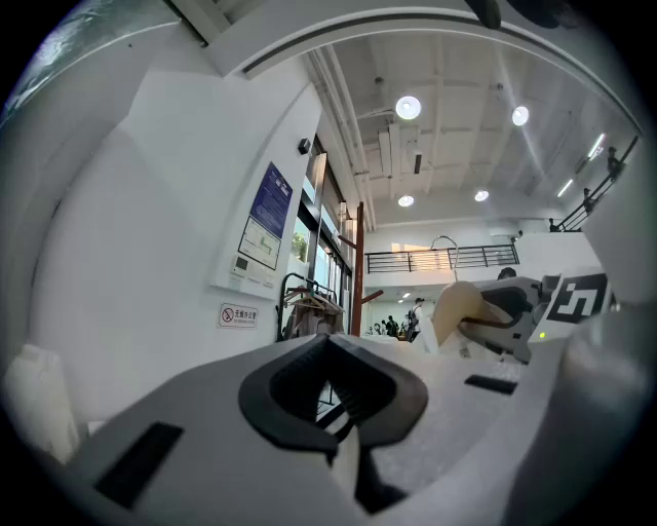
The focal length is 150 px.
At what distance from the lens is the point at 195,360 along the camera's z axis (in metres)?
0.447

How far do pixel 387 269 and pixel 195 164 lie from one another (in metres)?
6.213

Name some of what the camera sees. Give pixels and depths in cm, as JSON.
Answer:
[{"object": "coat rack", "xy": [360, 271], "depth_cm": 56.3}]

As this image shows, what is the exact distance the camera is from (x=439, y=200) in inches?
201.52

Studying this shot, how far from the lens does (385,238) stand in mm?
6121

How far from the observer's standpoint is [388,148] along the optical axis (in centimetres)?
334.1

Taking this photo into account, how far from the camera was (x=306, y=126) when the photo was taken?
1.435 meters

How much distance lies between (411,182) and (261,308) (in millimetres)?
5635

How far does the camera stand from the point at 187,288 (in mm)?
467

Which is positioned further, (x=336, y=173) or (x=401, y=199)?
(x=401, y=199)

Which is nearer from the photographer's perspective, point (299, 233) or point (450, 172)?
point (299, 233)

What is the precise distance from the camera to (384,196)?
534.6cm

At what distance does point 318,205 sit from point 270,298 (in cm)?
193.0

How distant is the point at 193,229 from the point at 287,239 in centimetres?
64.0

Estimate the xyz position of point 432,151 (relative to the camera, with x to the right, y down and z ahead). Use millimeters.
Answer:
(3025, -3135, 3410)

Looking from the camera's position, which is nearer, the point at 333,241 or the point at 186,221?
the point at 186,221

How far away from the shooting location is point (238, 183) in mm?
704

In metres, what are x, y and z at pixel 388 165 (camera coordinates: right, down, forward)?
(1.760, -2.726, 3.901)
